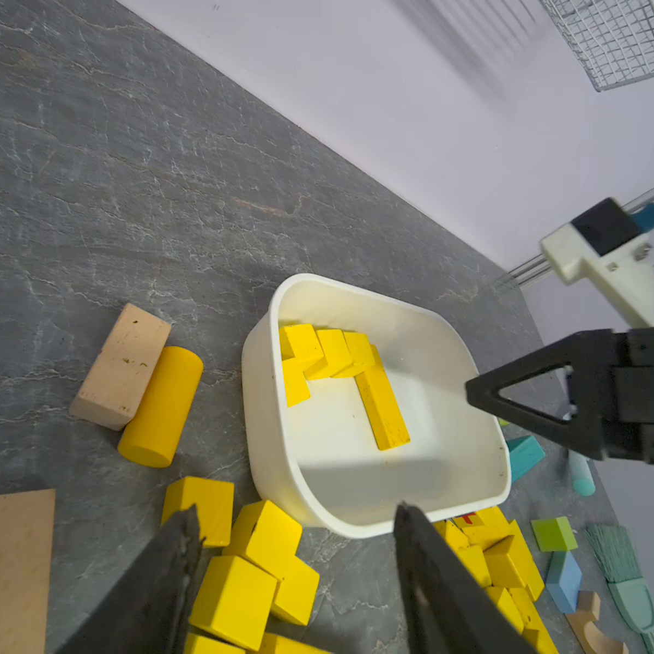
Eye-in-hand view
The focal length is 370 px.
Question: Nudging the yellow cylinder at (151, 434) sideways with fingers on its left side in the camera's view: away from the gripper or toward the gripper? Format: JSON
Answer: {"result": "toward the gripper"}

Question: Shove the yellow cylinder at (151, 434) away from the yellow cube at (267, 532): does it go left or right in this picture? Format: JSON
Answer: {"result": "left"}

